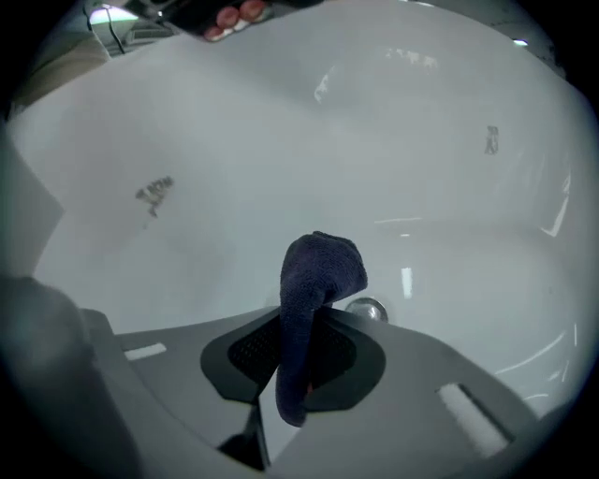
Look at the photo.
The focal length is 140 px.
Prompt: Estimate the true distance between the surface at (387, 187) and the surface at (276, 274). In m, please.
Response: 0.250 m

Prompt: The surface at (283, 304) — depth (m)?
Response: 0.085 m

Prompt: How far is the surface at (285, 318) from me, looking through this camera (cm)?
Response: 8.3 cm

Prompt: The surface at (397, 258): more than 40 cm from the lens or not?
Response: nope

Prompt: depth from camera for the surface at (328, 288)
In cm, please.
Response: 8.4 cm

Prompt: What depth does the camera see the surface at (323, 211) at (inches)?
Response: 9.4 in

